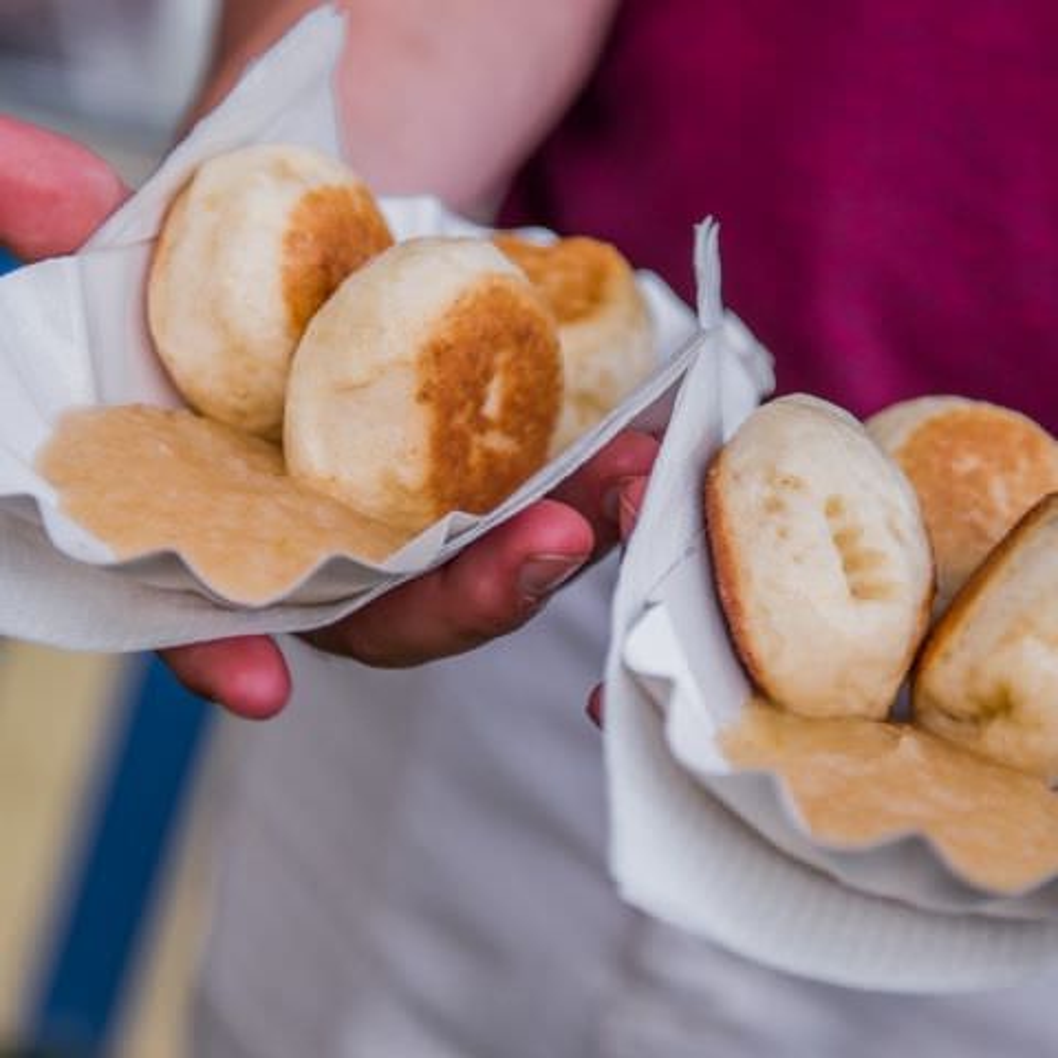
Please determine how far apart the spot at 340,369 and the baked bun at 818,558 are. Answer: 9.6 cm
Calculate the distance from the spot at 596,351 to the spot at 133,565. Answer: About 12.8 cm apart.
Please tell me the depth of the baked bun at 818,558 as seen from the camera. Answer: Estimated at 48.4 cm.
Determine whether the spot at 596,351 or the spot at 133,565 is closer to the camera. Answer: Looks like the spot at 133,565.
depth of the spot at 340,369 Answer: About 52.0 cm from the camera.
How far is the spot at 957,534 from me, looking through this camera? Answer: About 52.8 cm from the camera.
